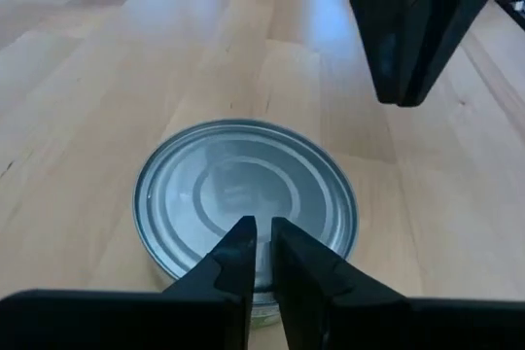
Is the silver-topped tin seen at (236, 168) positioned less than 1 cm from the arm's fingertips? Yes or no?
No.
